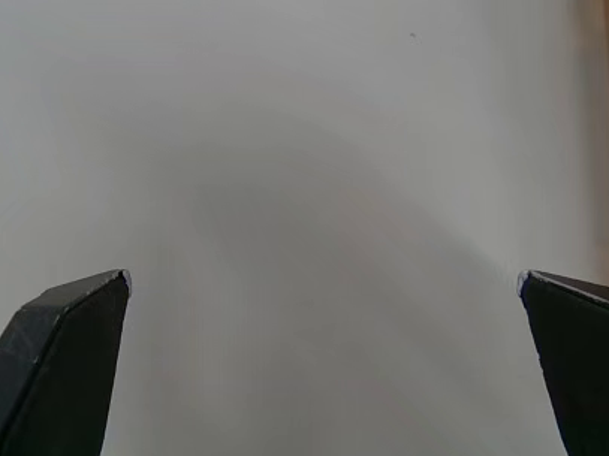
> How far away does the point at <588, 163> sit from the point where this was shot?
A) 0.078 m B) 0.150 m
B
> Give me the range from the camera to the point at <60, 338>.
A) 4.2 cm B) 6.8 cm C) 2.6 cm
B
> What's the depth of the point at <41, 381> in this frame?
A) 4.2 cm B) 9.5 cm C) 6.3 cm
C
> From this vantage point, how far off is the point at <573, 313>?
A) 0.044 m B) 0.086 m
B
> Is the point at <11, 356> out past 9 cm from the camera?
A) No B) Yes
A
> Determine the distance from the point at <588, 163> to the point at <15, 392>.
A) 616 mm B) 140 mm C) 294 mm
B
